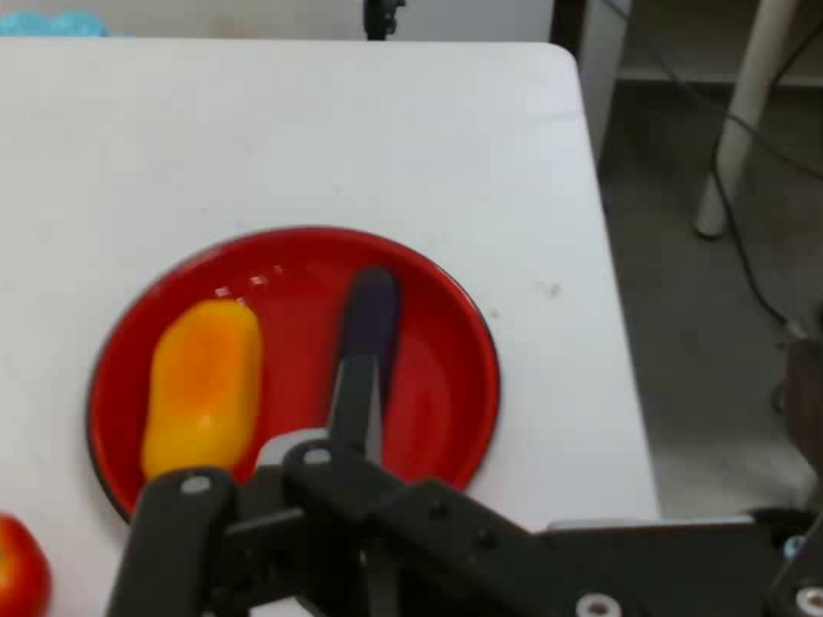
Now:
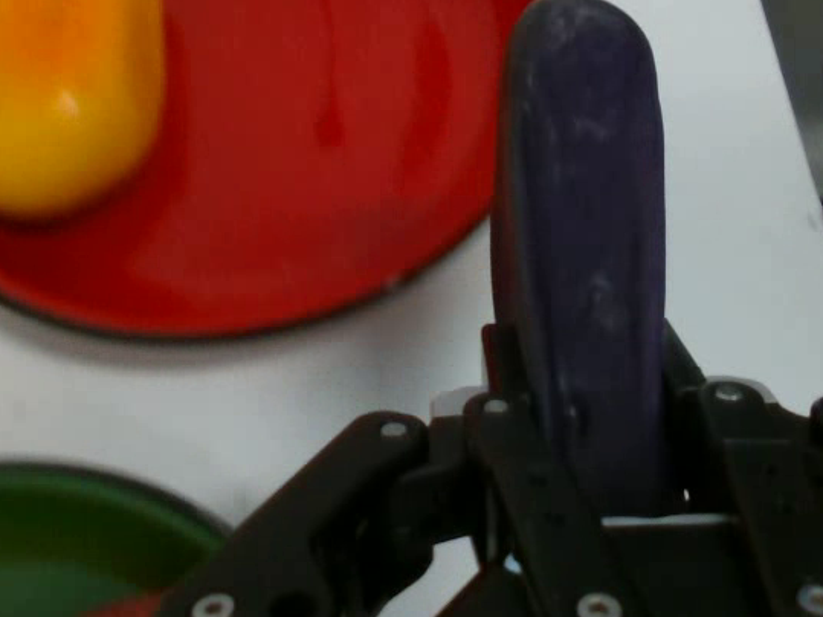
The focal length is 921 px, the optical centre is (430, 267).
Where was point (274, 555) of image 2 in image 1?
on the gripper
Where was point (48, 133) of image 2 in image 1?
[192, 439]
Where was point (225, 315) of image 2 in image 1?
hidden
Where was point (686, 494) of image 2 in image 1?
out of view
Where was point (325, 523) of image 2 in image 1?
on the gripper
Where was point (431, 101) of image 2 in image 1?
[418, 431]
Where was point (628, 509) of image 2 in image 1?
out of view
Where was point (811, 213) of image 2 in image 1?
hidden
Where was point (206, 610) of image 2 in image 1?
on the gripper
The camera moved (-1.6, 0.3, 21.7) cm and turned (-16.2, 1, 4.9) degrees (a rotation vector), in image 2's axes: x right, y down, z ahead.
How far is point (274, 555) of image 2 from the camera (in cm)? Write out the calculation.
Same point in image 1: it moves with the camera, so can't triangulate
Depth by eye ≈ 11.2 cm
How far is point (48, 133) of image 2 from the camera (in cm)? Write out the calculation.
Same point in image 1: (192, 439)
Lens distortion: small
Without the rotation = (192, 439) rotated by (16.2, -1, -4.9) degrees = (183, 197)
Parallax in x = 183 − 48 = 135 px
Pixels from centre = 183 − 430 = -247 px
Depth = (focal length × move right − pixels from centre × move ahead) ÷ parallax = (921 × (-1.6) − (-247) × 21.7) ÷ 135 = (-1473.6 − (-5359.9)) ÷ 135 = 3886.3 ÷ 135 = 28.8 cm
